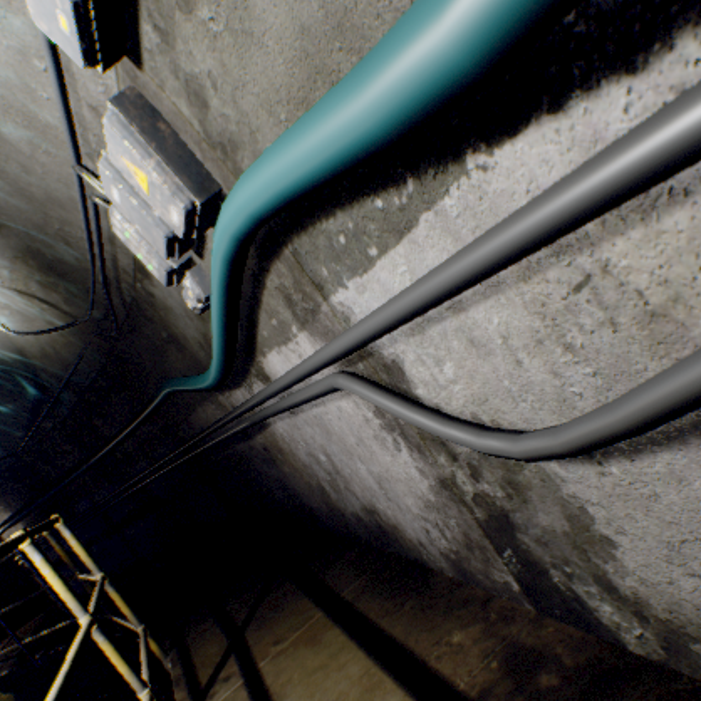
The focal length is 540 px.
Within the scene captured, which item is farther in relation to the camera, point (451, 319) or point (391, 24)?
point (451, 319)

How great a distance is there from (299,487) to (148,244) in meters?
2.02

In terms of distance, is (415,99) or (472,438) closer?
(415,99)

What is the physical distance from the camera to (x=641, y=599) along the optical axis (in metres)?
1.23

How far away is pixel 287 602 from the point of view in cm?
315

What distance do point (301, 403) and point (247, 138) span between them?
3.77ft

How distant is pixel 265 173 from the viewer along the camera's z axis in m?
1.21

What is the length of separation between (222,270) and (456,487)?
1.09 metres

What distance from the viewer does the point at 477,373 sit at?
128 centimetres

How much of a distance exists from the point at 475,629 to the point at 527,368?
1253 millimetres

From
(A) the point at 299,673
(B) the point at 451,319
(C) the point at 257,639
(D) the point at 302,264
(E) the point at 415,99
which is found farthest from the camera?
(C) the point at 257,639

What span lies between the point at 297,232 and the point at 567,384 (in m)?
0.90

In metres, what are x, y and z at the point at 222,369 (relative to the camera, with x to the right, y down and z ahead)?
(-0.71, 0.12, 2.97)

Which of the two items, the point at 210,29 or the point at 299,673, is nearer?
the point at 210,29

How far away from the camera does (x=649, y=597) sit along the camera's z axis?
1201 millimetres

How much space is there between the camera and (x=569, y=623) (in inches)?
63.6

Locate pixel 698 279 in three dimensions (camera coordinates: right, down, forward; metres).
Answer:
(0.46, -0.09, 0.74)

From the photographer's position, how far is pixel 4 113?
256 centimetres

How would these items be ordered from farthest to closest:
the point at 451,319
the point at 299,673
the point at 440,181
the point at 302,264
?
the point at 299,673
the point at 302,264
the point at 451,319
the point at 440,181

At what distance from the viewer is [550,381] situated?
108 centimetres

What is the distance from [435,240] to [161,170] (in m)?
1.07

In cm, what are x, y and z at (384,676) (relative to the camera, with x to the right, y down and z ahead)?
(13, 126, 192)

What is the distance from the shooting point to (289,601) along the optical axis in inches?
124
